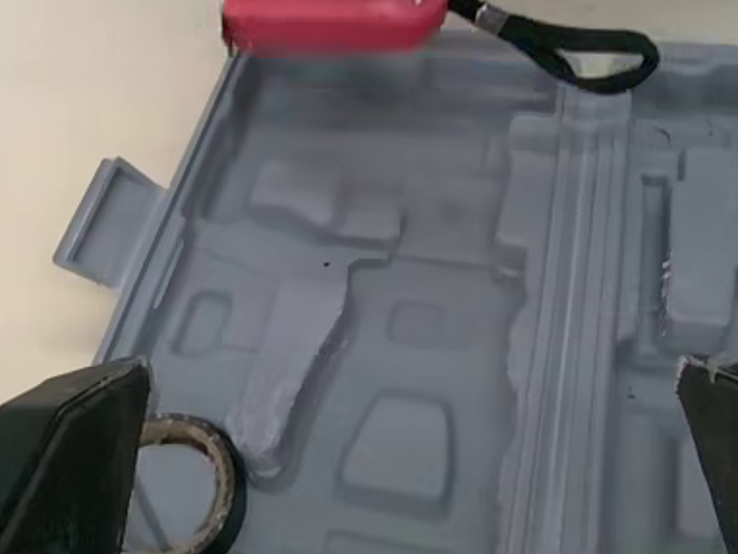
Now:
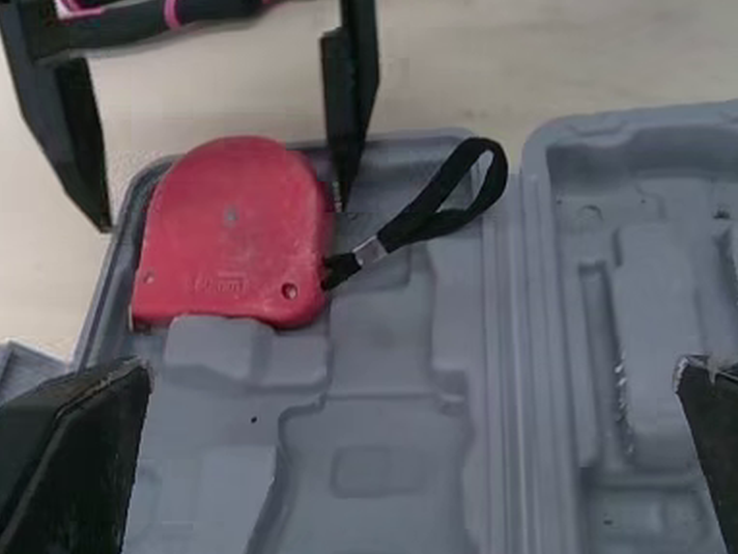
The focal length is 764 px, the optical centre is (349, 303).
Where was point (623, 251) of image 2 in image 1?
[686, 169]
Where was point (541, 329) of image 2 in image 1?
[603, 221]
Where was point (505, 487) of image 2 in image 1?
[548, 348]
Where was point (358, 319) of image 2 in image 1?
[431, 194]
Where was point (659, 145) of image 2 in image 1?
[737, 81]
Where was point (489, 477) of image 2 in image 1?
[535, 338]
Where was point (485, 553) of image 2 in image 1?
[523, 397]
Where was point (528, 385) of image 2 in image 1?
[582, 267]
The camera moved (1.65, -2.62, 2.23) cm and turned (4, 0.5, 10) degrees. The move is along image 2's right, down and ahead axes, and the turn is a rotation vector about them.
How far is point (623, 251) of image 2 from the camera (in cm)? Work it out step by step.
In image 1: (686, 169)
Lens distortion: small
Corrected for the turn = (686, 169) rotated by (-4, -0.5, -10) degrees = (651, 169)
Parallax in y = 169 - 251 = -82 px
Pixels from centre = 169 - 303 = -134 px
Depth = (focal length × move down - pixels from centre × move ahead) / parallax = (764 × (-2.62) - (-134) × 2.23) / (-82) = (-2001.68 - (-298.82)) / (-82) = -1702.86 / (-82) = 20.8 cm
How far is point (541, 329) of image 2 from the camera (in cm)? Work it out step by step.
In image 1: (603, 221)
Lens distortion: small
Corrected for the turn = (603, 221) rotated by (-4, -0.5, -10) degrees = (581, 233)
Parallax in y = 233 - 329 = -96 px
Pixels from centre = 233 - 303 = -70 px
Depth = (focal length × move down - pixels from centre × move ahead) / parallax = (764 × (-2.62) - (-70) × 2.23) / (-96) = (-2001.68 - (-156.1)) / (-96) = -1845.58 / (-96) = 19.2 cm
